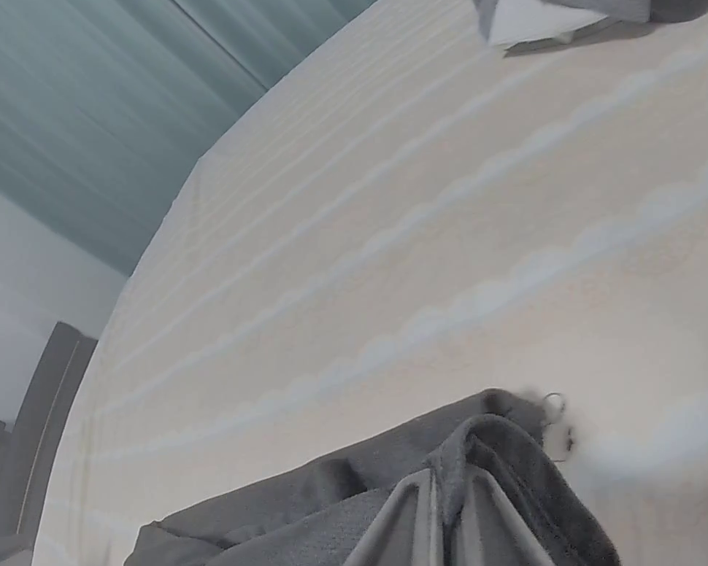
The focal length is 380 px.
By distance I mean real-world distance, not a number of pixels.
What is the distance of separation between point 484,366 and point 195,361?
0.288 meters

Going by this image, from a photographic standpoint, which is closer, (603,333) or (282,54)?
(603,333)

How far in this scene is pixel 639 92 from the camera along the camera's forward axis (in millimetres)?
139

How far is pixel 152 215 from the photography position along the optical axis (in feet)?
6.460

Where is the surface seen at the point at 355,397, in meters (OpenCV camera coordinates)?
(0.000, 0.053, 0.174)

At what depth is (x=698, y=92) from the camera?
0.114 meters

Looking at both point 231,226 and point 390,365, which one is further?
point 231,226

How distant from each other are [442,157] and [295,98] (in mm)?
583

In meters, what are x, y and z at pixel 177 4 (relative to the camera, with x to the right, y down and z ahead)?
(-0.701, -1.002, 1.178)

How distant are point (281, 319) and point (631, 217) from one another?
0.711 ft

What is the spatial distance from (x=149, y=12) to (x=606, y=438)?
1.762 meters

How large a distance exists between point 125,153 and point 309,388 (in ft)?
6.376

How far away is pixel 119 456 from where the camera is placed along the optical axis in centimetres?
39.2

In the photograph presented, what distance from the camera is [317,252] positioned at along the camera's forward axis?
10.91 inches

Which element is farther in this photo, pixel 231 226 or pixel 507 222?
pixel 231 226

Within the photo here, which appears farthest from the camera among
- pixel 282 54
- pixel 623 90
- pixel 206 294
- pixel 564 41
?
pixel 282 54

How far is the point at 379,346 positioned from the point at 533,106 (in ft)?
0.530

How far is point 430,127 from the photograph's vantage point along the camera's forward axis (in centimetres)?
26.0

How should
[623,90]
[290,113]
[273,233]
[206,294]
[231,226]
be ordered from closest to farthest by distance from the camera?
1. [623,90]
2. [273,233]
3. [206,294]
4. [231,226]
5. [290,113]

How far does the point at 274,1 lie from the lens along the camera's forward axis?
1170mm

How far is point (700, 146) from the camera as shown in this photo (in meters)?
0.105

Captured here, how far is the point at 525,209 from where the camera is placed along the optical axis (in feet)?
0.516

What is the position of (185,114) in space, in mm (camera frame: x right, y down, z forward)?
(-744, -705, 1526)
